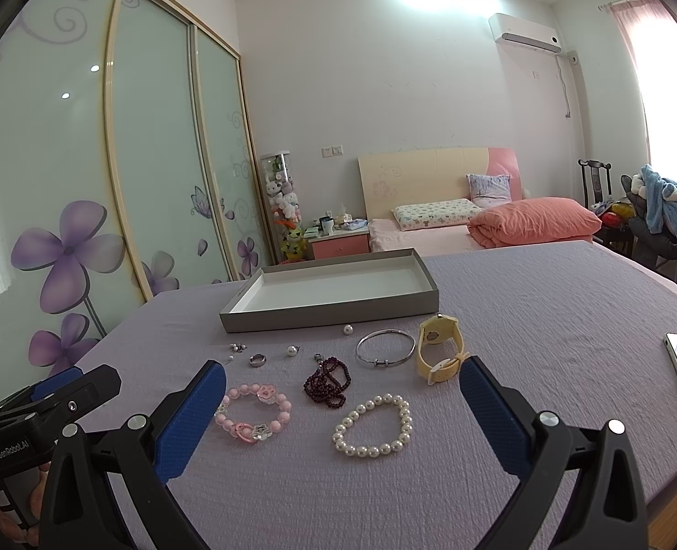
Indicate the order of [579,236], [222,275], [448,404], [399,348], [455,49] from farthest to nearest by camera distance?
[455,49] → [222,275] → [579,236] → [399,348] → [448,404]

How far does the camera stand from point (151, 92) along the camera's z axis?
91.1cm

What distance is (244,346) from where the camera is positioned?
1.207 ft

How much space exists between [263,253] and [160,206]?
1271 mm

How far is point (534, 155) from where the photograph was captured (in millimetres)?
2083

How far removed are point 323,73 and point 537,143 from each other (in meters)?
2.138

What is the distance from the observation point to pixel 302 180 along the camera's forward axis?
2.336 metres

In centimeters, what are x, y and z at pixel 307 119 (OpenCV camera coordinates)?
(-26.7, -133.9, 215.2)

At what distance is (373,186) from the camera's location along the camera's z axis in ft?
7.416

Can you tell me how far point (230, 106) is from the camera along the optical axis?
1833 mm

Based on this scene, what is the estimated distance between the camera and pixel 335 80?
2.012 metres

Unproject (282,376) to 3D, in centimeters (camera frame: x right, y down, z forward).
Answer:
(-6.4, 11.5, 30.3)

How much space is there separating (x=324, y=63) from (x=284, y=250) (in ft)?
5.666

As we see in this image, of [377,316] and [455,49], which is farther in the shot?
[455,49]

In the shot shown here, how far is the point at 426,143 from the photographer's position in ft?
7.095

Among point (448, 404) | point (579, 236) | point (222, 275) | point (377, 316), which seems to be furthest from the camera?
point (222, 275)

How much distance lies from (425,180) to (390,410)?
229.2 centimetres

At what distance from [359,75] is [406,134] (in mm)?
677

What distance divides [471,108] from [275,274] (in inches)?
96.53

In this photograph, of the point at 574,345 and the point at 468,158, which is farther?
the point at 468,158

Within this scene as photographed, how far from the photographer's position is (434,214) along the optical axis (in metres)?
1.908

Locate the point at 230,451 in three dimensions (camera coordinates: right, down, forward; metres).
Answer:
(-0.099, 0.159, 0.204)

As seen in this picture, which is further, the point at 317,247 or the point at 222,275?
the point at 317,247
